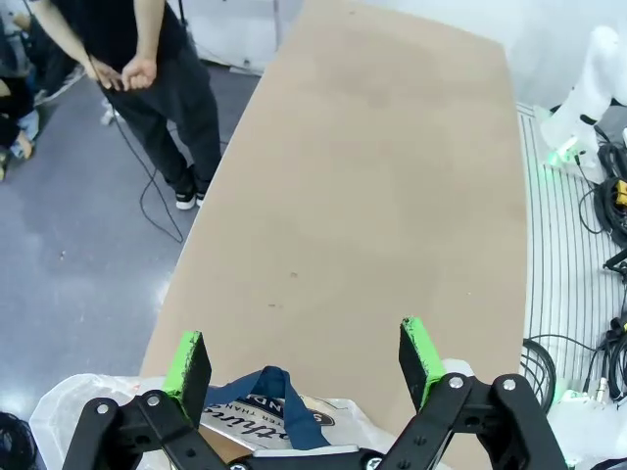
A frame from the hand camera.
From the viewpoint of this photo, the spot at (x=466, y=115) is 727 millimeters away.
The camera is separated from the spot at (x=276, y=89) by 711 millimeters.
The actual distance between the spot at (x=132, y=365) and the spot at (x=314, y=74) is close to 1072 millimeters.
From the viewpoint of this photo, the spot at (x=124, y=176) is 1350 millimeters away.
